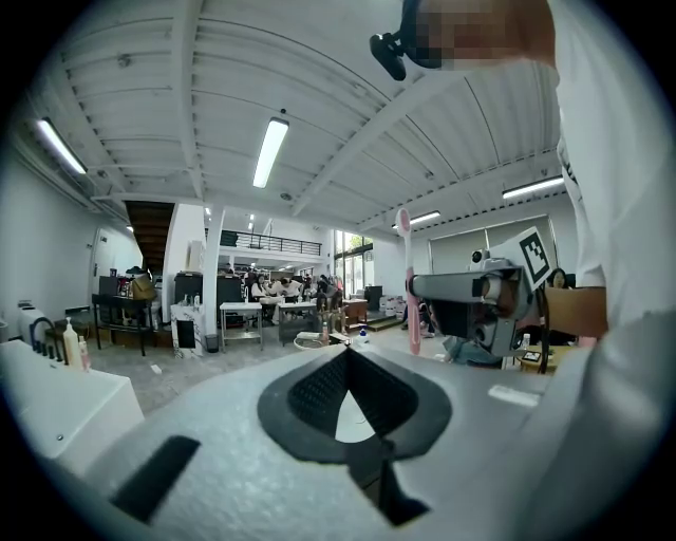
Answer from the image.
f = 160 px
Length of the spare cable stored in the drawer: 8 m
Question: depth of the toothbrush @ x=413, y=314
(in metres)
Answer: The toothbrush @ x=413, y=314 sits about 0.19 metres away.

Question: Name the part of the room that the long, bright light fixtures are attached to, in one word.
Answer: Ceiling

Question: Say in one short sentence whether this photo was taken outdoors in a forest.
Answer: No, it was taken indoors in a large room.

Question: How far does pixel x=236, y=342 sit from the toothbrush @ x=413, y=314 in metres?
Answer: Best guess: 3.51 metres.

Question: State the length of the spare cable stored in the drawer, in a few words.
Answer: 8 m

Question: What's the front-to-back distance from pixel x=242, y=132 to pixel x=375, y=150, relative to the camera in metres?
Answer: Close to 0.46 metres.

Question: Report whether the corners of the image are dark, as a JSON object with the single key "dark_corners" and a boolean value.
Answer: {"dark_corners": true}

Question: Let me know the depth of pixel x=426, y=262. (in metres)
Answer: It's about 4.69 metres away.

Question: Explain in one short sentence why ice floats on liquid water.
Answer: Ice floats because it is less dense than liquid water.

